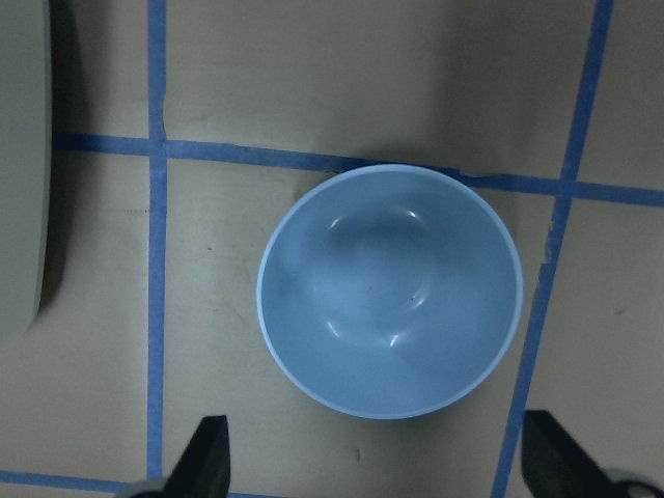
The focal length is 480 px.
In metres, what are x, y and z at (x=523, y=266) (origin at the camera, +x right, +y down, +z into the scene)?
(0.116, 0.009, 0.297)

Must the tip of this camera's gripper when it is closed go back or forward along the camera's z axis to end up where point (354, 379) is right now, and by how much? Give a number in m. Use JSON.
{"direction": "forward", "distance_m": 0.116}

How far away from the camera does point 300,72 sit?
266mm

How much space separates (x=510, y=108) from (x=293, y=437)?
9.81 inches

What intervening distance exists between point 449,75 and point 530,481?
0.681ft

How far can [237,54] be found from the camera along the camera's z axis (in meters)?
0.264

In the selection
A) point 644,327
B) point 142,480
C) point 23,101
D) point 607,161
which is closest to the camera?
point 23,101

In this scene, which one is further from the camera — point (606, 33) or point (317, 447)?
point (317, 447)

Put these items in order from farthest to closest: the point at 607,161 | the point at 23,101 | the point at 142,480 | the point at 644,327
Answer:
the point at 142,480 > the point at 644,327 > the point at 607,161 > the point at 23,101

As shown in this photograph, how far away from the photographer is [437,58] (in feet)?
0.866

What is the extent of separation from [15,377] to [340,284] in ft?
0.731

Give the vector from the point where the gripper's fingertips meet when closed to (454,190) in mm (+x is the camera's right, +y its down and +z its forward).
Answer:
(46, -87, 74)

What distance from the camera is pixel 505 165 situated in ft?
0.917

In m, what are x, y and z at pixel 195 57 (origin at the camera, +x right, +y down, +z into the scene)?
(-0.076, -0.106, 0.264)

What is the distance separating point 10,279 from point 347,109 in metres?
0.212

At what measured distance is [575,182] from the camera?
0.282 meters

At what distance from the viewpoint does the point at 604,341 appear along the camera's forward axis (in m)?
0.309

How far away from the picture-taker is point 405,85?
26.8cm

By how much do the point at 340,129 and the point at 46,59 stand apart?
156 mm

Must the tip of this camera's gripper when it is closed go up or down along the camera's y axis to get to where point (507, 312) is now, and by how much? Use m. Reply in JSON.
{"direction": "up", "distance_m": 0.025}

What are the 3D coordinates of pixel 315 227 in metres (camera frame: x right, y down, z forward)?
(-0.010, -0.013, 0.268)

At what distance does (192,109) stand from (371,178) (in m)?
0.113

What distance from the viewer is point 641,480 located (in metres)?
0.336

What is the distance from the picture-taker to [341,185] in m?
0.234

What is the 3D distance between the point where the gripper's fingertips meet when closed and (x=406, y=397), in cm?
11.5

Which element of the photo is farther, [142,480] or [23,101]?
[142,480]

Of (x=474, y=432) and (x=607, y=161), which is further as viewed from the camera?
(x=474, y=432)
